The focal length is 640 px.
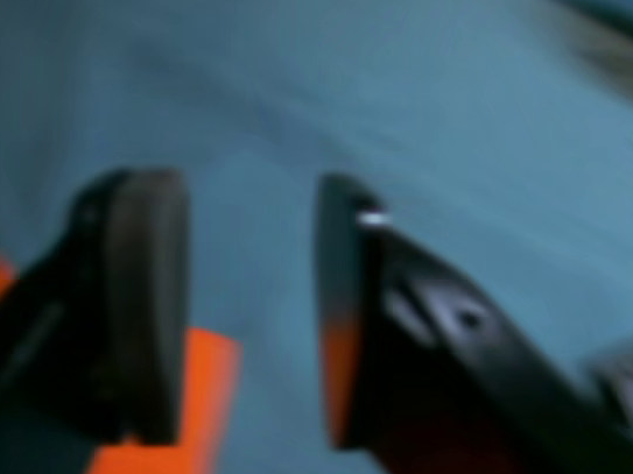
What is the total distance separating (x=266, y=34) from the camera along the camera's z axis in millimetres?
371

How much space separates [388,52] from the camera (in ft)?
1.30

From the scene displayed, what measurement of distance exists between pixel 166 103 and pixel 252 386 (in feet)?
0.51

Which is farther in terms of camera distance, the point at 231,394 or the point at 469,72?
the point at 469,72

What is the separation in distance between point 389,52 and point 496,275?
0.15 m

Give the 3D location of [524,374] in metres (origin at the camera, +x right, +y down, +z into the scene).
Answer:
(0.022, 0.015, 0.071)

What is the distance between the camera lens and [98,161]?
0.31 meters

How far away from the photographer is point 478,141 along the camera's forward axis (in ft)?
1.30

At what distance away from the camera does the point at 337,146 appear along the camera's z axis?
0.36 m

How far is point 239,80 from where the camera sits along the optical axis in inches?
13.97

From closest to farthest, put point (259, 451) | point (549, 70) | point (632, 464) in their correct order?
point (632, 464) < point (259, 451) < point (549, 70)

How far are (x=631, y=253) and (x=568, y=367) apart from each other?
0.295 feet

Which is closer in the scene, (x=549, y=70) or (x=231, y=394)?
(x=231, y=394)

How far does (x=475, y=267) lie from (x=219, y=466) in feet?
0.58

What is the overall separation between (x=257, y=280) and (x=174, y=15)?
159 mm

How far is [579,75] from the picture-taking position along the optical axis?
1.450 ft

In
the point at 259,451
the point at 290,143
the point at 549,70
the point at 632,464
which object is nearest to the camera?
the point at 632,464

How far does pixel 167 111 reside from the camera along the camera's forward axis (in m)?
0.33

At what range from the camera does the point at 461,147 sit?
0.39 metres

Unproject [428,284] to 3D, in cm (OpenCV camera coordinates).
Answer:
(1.4, 0.6, 8.4)

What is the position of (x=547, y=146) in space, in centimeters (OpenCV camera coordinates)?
(13.9, -5.5, 41.2)

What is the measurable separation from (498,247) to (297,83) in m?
0.15

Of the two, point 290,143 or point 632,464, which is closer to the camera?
point 632,464
